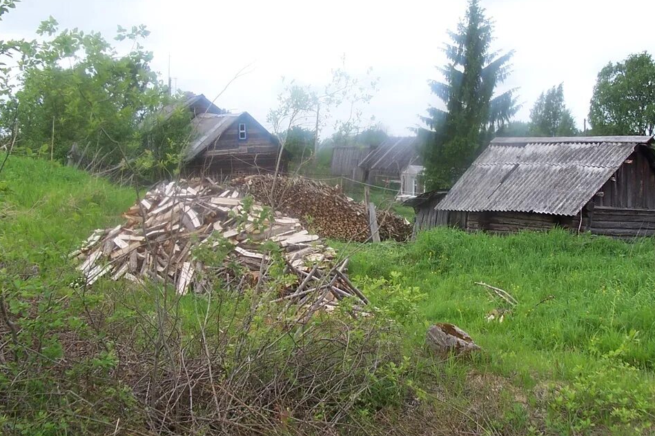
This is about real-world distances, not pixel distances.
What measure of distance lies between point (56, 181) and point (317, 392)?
12795 mm

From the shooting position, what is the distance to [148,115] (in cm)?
415

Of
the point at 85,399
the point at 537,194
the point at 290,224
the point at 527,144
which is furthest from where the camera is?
the point at 527,144

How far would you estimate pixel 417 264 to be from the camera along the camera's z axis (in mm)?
11311

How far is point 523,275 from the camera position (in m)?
10.0

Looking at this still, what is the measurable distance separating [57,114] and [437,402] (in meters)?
3.52

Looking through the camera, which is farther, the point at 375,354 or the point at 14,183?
the point at 14,183

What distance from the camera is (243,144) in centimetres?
2849

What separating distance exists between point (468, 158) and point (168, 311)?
2739 cm

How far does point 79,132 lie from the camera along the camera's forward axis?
410 centimetres

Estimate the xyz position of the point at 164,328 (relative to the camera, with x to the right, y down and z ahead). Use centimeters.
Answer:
(-116, 78, 434)

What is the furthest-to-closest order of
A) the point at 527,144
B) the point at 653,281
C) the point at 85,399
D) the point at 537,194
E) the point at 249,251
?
1. the point at 527,144
2. the point at 537,194
3. the point at 249,251
4. the point at 653,281
5. the point at 85,399

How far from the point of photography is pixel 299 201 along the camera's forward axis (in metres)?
15.8

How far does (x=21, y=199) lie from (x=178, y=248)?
5.42m

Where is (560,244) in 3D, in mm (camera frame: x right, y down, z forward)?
(5209, 595, 13061)

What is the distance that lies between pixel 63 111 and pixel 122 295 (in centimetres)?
276

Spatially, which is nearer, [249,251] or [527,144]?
[249,251]

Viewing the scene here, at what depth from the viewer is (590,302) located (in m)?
7.63

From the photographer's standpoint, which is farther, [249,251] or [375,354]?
[249,251]

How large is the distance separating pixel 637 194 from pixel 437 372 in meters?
14.4

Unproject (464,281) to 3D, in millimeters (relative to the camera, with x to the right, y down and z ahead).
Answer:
(2299, 1053, 9855)

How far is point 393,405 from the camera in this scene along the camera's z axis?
4.50m

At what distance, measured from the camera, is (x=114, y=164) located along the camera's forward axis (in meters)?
16.8
